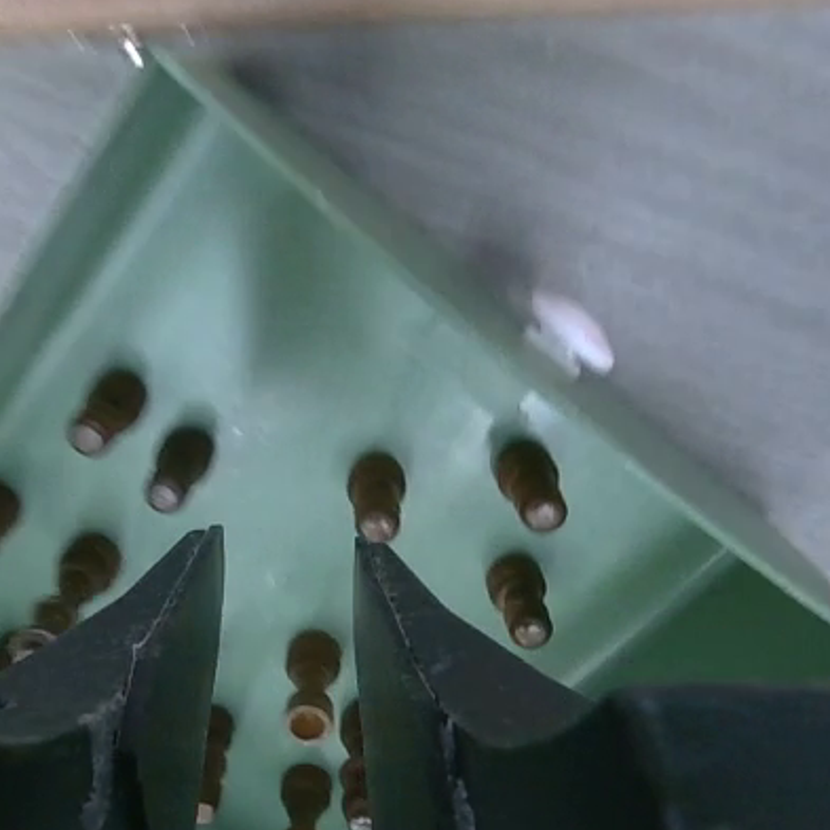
Taken left-right from the claw, the square green plastic tray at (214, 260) is located 18 mm left.
The left-right offset of the small white nub at (560, 317) with respect to the end effector is 55 mm right.
